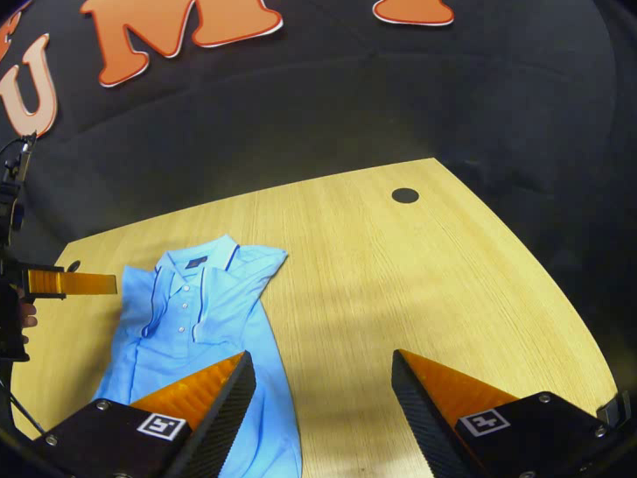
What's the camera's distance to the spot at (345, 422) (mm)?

Roughly 231 mm.

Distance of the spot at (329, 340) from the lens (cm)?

The spot at (329, 340) sits about 31.4 cm away.

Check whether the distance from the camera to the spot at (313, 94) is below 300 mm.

nope

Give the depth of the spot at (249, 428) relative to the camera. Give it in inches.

The depth is 9.0 in.

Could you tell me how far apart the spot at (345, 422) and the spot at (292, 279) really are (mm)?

Best guess: 236 mm.

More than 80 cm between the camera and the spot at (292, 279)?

nope

